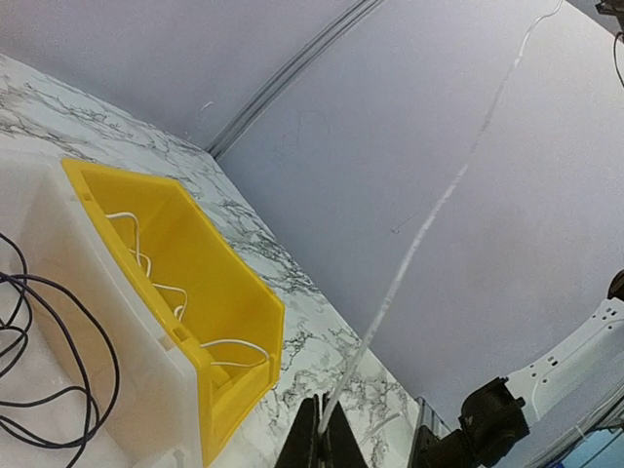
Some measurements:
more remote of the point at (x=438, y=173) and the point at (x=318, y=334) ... The point at (x=438, y=173)
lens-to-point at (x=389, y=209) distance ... 63 centimetres
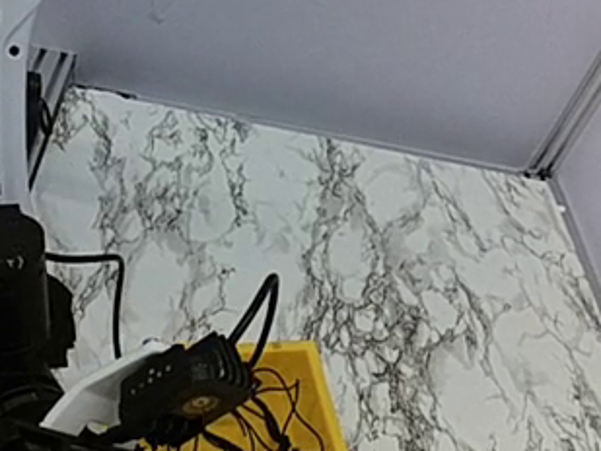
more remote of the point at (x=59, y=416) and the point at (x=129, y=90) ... The point at (x=129, y=90)
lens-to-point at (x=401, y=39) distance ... 87 centimetres
